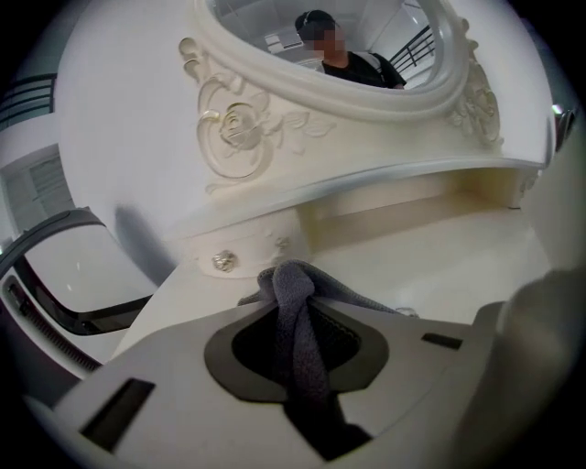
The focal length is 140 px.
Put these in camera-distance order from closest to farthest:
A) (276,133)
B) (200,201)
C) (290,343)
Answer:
(290,343)
(276,133)
(200,201)

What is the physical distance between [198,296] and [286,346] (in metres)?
0.149

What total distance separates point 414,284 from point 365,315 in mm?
71

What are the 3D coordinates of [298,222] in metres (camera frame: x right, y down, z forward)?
(0.005, -0.010, 0.127)

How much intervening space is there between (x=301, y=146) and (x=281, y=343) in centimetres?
23.2

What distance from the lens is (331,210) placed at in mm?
227

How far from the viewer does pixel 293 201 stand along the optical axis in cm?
11.2

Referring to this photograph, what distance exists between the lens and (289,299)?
3.82 inches

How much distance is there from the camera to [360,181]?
0.345ft

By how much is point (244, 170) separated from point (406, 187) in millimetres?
270

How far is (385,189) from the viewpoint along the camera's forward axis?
0.645 feet

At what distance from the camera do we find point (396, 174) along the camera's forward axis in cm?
9.7

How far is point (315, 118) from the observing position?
0.161 m

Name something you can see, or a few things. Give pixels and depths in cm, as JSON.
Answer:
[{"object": "grey cloth", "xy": [295, 303], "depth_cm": 9.7}]

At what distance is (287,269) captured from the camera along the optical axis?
0.348 ft

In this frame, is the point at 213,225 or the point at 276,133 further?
the point at 276,133

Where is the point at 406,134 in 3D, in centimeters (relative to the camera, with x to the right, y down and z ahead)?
(18.0, -15.7, 15.3)
